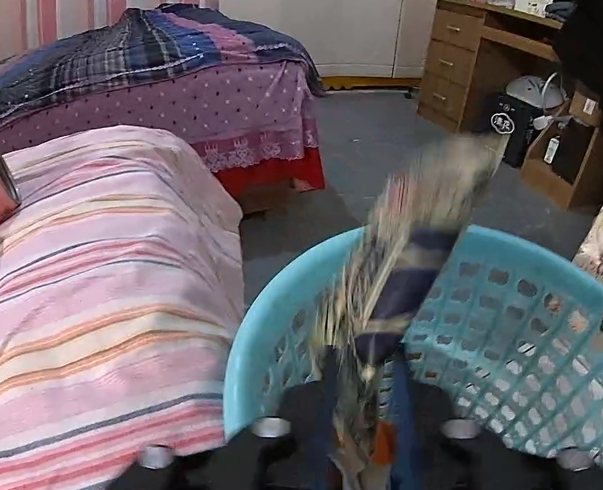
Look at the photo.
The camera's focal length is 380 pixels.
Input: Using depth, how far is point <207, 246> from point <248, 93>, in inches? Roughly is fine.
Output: Roughly 23 in
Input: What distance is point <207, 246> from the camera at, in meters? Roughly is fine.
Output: Roughly 0.33 m
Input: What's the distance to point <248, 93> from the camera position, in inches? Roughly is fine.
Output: Roughly 32 in
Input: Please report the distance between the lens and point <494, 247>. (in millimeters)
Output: Roughly 233 mm
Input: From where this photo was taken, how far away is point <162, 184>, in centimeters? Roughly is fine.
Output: Roughly 31 cm
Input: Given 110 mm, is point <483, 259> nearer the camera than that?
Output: Nope
